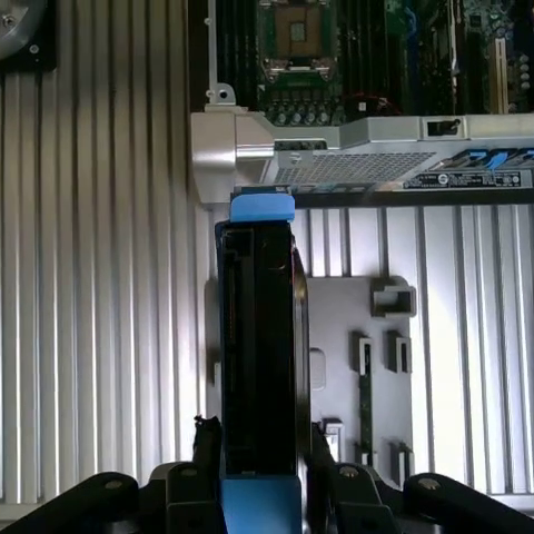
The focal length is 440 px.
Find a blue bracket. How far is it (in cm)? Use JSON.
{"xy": [263, 207], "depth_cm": 11.9}
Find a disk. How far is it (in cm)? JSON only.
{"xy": [259, 346], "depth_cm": 11.5}
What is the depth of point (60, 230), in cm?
45.4
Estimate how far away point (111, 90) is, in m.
0.459
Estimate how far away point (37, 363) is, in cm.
45.1
